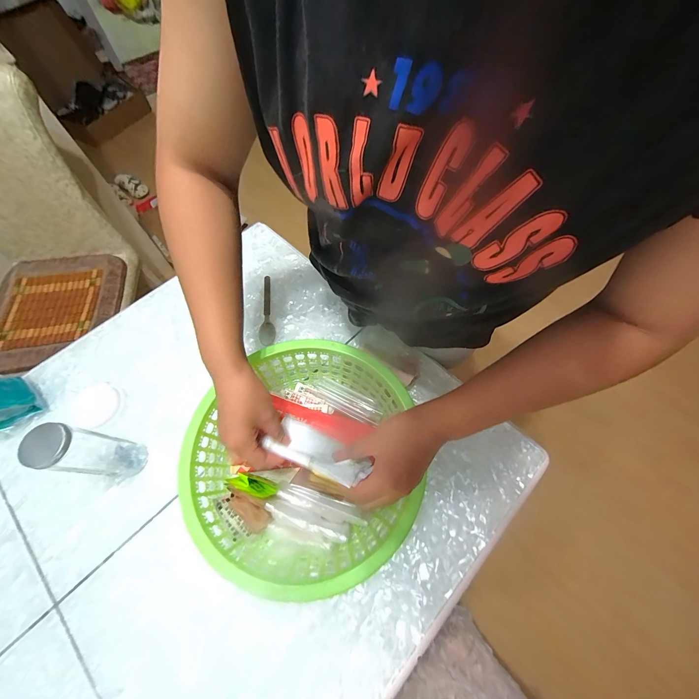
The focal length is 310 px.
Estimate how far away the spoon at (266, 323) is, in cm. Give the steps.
Opposite edges: (266, 276), (266, 347)
Real size across the view: about 14.7 cm
Size in pixels = 347 - 276 = 71 px
Depth = focal length * real size / size in pixels = 310 * 14.7 / 71 = 64.2 cm
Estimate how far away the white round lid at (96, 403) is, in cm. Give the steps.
Opposite edges: (71, 405), (122, 405)
Real size across the view: about 8.9 cm
Size in pixels = 122 - 71 = 51 px
Depth = focal length * real size / size in pixels = 310 * 8.9 / 51 = 54.1 cm
